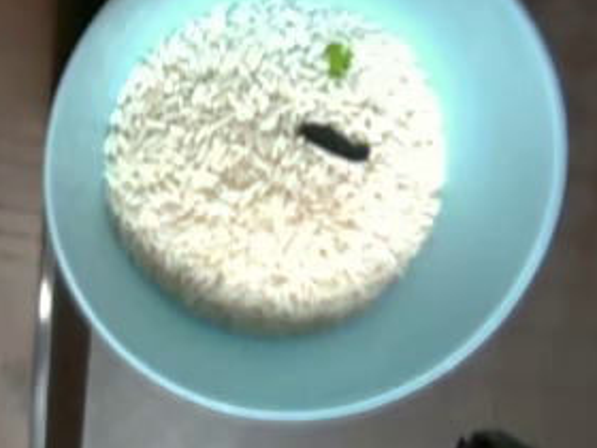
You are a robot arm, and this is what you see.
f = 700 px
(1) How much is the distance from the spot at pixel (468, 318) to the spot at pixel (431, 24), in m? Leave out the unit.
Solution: 0.07
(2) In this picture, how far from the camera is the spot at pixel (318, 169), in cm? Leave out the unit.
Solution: 19
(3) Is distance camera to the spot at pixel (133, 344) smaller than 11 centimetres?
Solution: no
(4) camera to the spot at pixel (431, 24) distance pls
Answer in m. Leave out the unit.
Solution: 0.18
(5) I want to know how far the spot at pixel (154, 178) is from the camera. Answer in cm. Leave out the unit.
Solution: 19
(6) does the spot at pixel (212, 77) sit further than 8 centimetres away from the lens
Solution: yes
